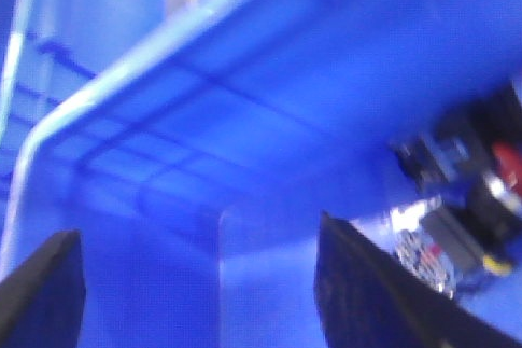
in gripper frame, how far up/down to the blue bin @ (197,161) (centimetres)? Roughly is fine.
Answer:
6 cm down
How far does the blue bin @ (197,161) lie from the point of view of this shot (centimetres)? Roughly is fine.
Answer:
32 cm
